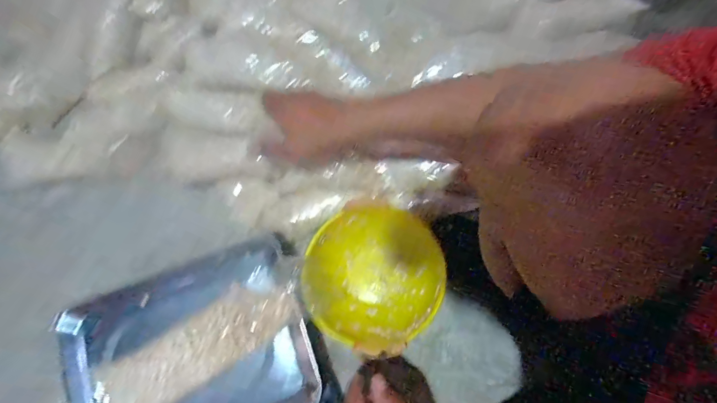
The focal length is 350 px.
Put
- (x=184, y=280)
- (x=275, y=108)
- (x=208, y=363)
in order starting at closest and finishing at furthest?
(x=208, y=363) < (x=184, y=280) < (x=275, y=108)

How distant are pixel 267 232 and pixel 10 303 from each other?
0.489 meters

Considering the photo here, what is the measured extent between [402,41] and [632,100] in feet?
1.108

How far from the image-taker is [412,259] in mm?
596

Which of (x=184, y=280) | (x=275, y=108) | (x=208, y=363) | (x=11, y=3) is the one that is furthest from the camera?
(x=11, y=3)

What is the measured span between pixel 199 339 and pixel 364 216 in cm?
30.2

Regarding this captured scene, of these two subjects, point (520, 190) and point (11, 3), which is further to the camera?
point (11, 3)

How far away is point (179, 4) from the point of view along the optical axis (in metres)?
0.673

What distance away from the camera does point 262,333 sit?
18.49 inches

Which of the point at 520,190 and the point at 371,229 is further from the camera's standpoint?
the point at 371,229

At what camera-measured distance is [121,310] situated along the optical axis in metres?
0.507

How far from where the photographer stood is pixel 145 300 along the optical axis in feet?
1.681

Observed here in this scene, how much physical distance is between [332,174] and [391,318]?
0.838ft

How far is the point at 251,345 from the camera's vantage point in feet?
1.519

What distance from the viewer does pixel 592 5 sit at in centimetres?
61.7

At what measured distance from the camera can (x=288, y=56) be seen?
1.945 feet

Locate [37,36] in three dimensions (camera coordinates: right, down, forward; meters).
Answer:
(-0.619, -0.317, 0.683)

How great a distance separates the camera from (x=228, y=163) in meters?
0.602

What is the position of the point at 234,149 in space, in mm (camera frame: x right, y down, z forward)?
(-210, -88, 599)

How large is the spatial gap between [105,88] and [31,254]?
0.341m

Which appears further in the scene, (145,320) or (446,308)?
(446,308)

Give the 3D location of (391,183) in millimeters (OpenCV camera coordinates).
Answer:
(55, -31, 592)

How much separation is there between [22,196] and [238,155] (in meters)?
0.448
